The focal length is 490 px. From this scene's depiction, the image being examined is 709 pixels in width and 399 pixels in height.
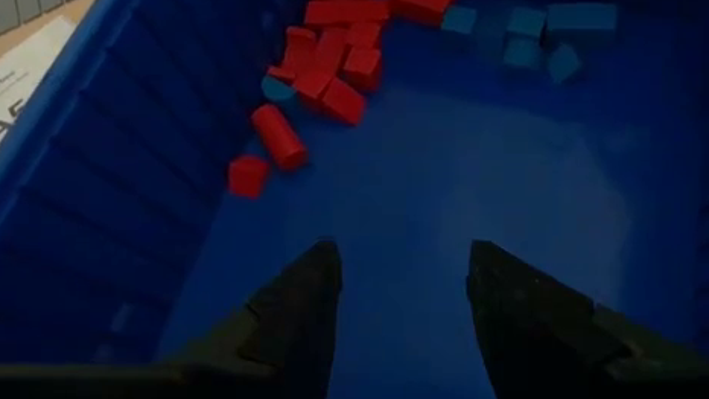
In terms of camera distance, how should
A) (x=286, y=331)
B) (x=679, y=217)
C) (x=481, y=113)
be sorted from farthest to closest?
(x=481, y=113), (x=679, y=217), (x=286, y=331)

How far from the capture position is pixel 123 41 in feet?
1.024

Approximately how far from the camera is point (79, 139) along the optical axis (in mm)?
296

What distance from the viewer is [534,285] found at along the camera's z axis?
0.267 ft

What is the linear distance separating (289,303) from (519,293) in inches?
1.45

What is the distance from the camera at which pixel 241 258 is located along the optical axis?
43.5cm

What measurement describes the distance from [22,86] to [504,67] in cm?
53.9

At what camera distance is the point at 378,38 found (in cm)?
48.6

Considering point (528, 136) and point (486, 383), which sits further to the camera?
point (528, 136)

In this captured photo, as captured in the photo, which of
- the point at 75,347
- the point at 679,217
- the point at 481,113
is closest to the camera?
the point at 75,347

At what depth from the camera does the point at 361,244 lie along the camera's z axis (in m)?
0.423

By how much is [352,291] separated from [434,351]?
80mm

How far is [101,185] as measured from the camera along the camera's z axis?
32.0cm

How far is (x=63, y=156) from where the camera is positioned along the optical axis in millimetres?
288

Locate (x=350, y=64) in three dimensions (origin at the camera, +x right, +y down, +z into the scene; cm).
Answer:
(-0.4, -13.0, 46.8)

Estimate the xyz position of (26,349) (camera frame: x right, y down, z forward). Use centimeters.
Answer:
(-19.1, 8.7, 29.1)

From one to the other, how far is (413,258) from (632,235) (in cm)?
17.3

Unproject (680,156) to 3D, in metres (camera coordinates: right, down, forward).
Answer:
(0.269, -0.036, 0.397)

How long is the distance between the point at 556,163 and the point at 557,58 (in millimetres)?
102

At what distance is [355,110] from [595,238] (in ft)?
0.779

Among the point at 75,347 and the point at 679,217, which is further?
the point at 679,217

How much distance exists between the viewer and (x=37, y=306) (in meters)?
0.292

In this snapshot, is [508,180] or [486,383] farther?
[508,180]
